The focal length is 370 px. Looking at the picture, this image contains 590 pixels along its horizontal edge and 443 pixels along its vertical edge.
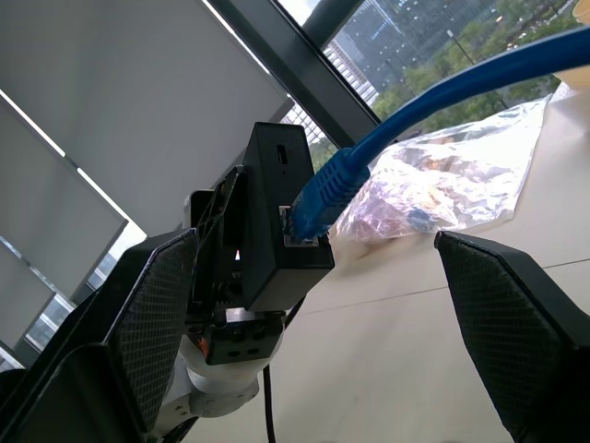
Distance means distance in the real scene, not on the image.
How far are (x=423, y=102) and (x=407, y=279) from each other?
36.5 cm

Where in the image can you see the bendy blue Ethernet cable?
(434, 101)

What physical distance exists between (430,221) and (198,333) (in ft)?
1.089

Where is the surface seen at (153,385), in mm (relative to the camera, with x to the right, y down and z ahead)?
(-27, 32, 71)

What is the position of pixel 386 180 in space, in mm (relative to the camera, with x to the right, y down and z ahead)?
(145, -62, 547)

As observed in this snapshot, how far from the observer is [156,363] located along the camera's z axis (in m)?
0.073

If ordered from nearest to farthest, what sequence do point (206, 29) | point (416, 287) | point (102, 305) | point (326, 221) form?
point (102, 305)
point (326, 221)
point (416, 287)
point (206, 29)

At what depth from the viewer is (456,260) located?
0.092m

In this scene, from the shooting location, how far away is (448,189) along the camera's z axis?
17.76 inches

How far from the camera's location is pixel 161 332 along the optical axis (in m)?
0.075

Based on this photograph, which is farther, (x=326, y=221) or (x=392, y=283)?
(x=392, y=283)

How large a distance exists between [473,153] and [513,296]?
0.453 m

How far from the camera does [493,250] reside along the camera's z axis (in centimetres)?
8.0

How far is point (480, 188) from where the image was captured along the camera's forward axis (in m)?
0.416

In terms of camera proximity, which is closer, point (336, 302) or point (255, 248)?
point (255, 248)

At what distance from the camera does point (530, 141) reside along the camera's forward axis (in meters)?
0.419

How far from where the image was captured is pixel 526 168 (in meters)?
0.393

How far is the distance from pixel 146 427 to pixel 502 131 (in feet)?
1.698
